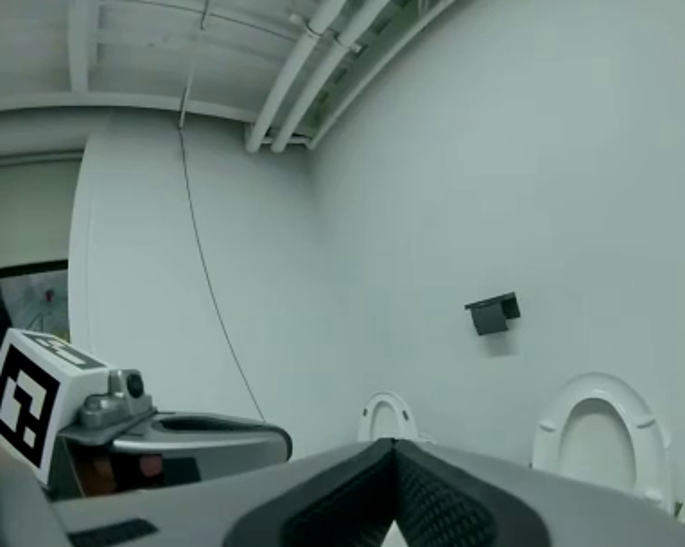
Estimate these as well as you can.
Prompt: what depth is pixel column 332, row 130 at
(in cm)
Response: It's roughly 189.3 centimetres from the lens.

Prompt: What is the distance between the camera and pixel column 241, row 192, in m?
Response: Maybe 1.794 metres.

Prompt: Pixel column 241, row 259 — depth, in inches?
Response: 64.8 inches or so.

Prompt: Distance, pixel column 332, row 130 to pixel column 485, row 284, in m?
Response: Looks like 1.556 metres.

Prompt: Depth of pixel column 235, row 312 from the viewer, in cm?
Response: Roughly 152.1 centimetres from the viewpoint.

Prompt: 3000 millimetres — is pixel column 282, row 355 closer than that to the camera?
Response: yep

